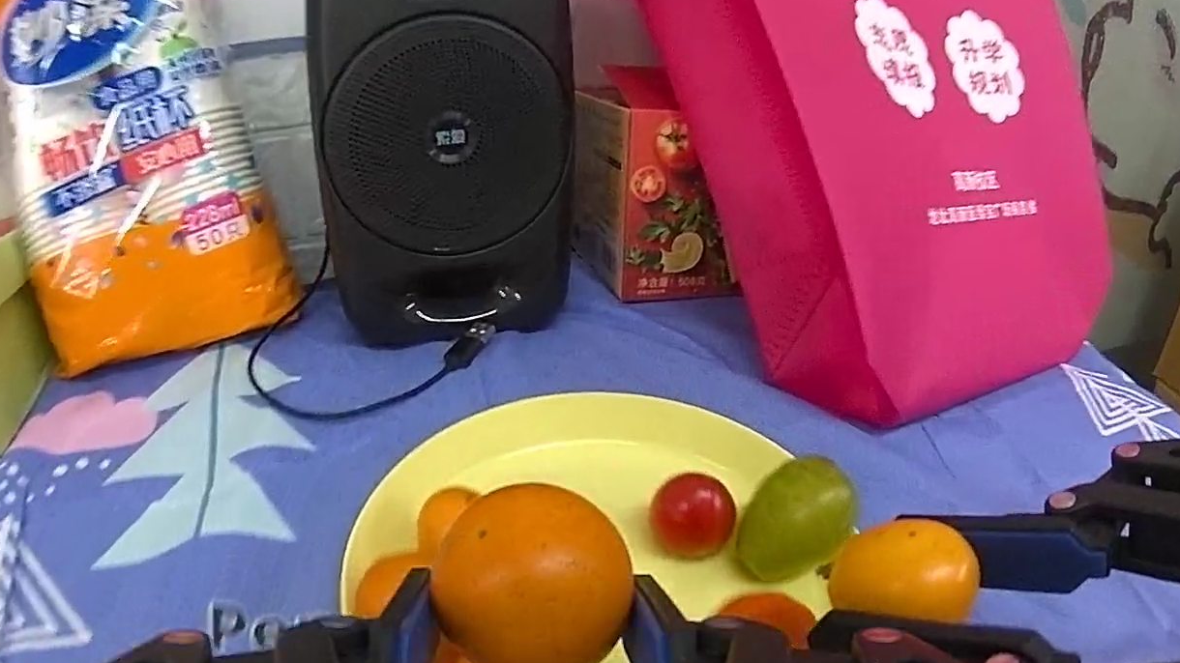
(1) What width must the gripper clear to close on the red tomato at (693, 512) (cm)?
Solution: 3.2 centimeters
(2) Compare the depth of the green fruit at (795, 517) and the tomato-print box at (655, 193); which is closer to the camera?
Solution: the green fruit
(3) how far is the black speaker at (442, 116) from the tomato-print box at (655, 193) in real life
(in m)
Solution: 0.127 meters
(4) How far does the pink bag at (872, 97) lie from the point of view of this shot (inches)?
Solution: 11.9 inches
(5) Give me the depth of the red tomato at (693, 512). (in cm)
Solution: 25.0 centimeters
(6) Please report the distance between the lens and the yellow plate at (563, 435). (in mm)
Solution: 308 millimeters
